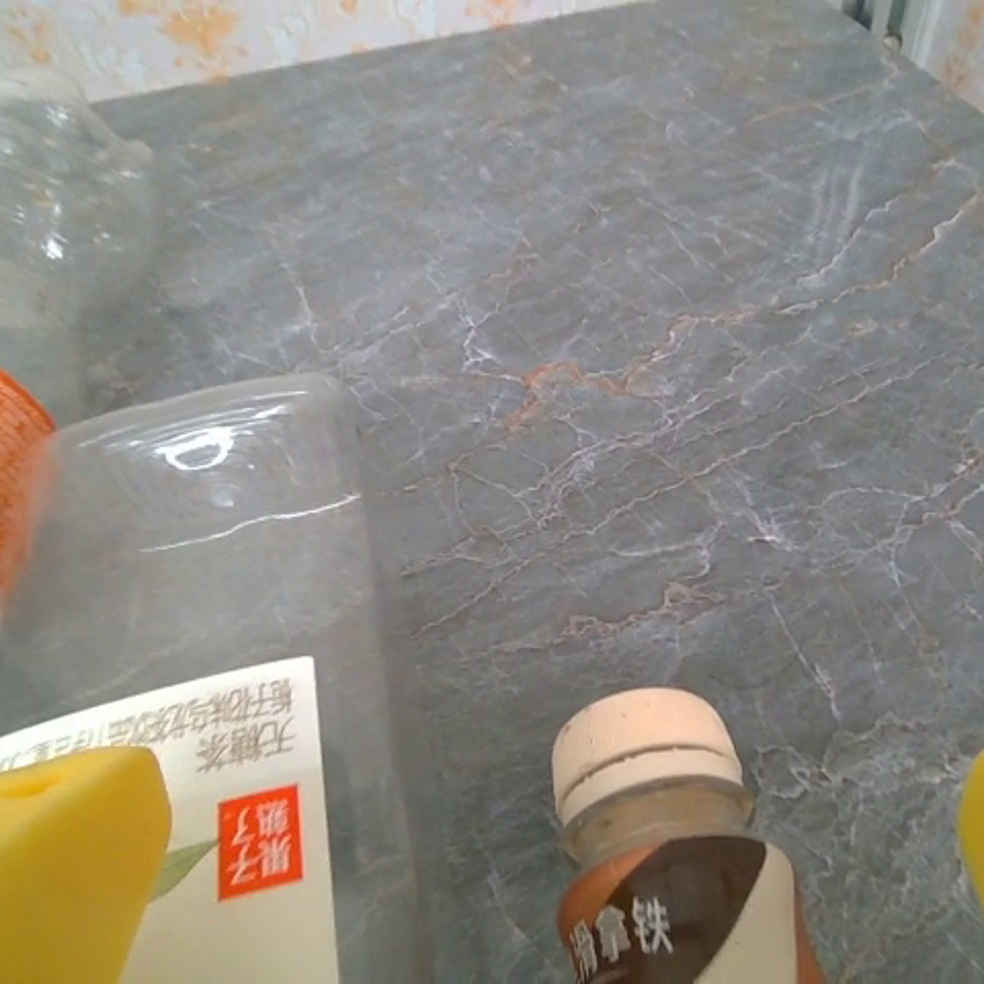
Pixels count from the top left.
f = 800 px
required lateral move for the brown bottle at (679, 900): right
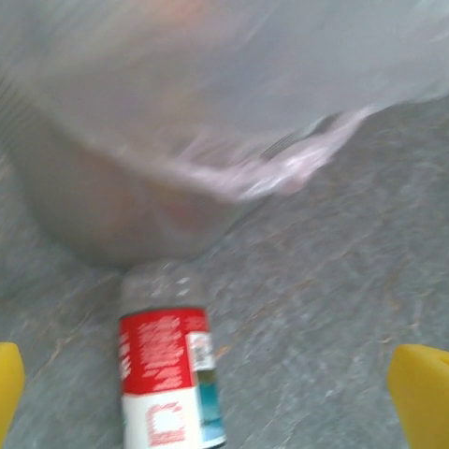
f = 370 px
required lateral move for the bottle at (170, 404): left
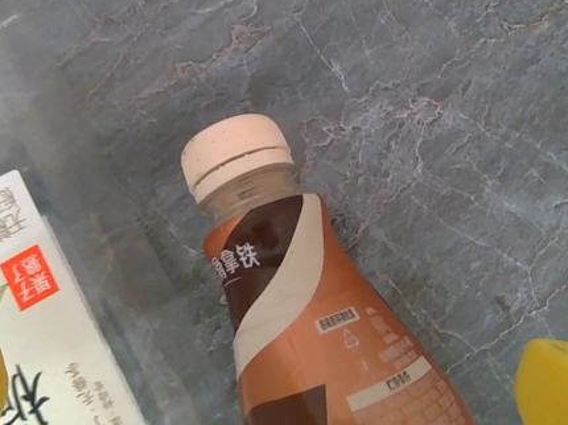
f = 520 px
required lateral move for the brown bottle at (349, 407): right
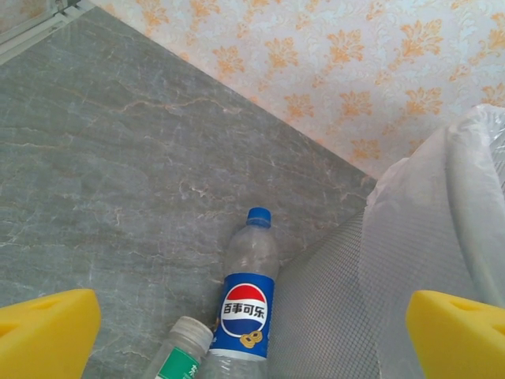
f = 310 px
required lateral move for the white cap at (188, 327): left
